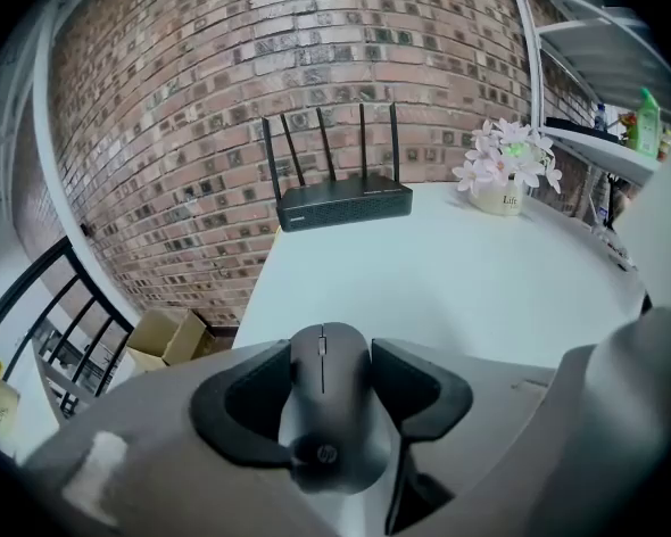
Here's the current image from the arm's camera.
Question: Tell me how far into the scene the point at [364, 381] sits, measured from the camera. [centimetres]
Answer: 9.3 centimetres.

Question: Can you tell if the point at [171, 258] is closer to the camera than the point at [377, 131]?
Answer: No.

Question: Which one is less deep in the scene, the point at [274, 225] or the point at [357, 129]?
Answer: The point at [357, 129].

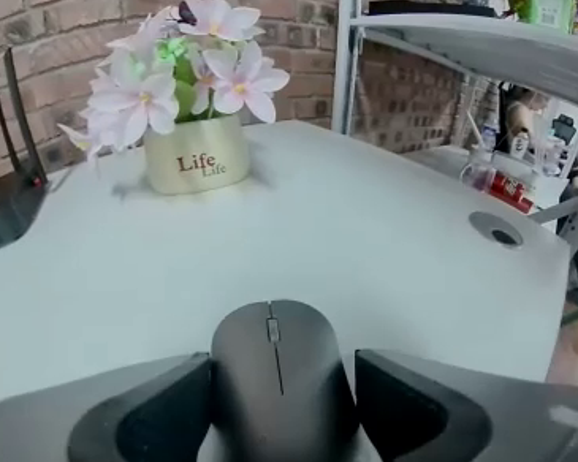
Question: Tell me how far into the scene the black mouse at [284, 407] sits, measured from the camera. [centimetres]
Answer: 7.4 centimetres.

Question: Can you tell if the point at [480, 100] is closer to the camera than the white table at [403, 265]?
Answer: No.

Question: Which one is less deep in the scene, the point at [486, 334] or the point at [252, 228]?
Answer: The point at [486, 334].

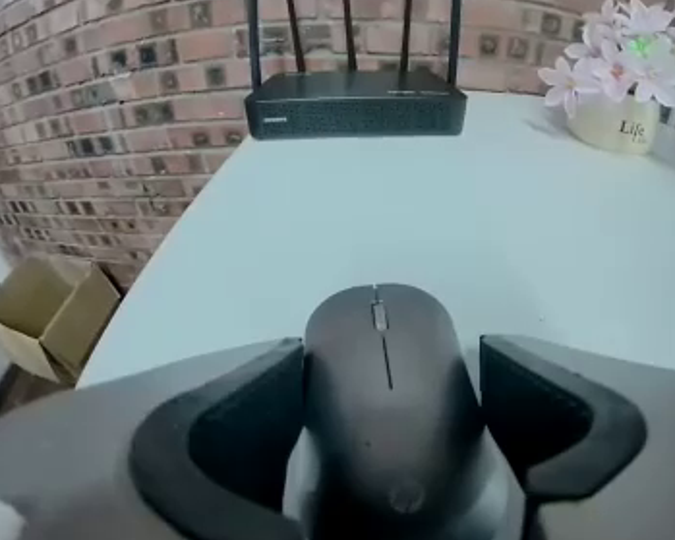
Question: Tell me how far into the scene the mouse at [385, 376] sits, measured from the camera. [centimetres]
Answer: 11.0 centimetres.

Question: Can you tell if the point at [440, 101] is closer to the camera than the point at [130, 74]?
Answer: Yes.

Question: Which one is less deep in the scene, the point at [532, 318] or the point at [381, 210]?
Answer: The point at [532, 318].

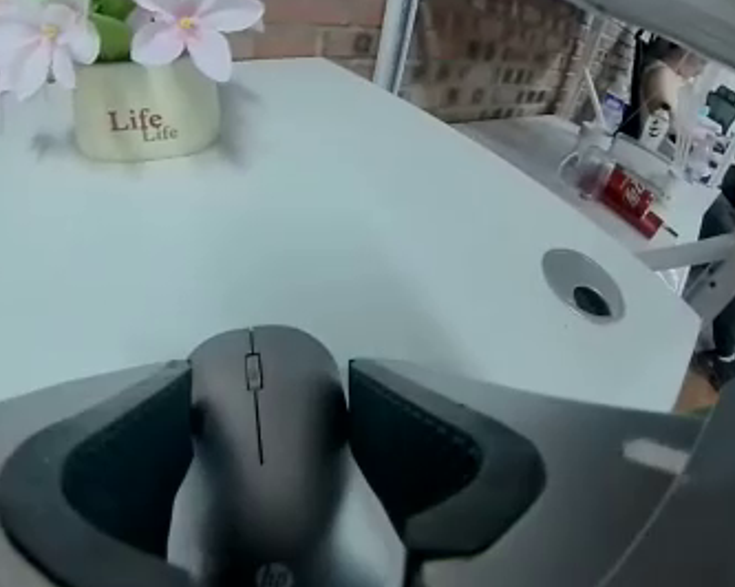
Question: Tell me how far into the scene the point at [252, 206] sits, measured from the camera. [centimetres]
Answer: 19.6 centimetres.

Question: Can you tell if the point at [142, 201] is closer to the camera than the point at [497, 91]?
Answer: Yes.

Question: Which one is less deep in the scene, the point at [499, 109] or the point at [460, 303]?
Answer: The point at [460, 303].

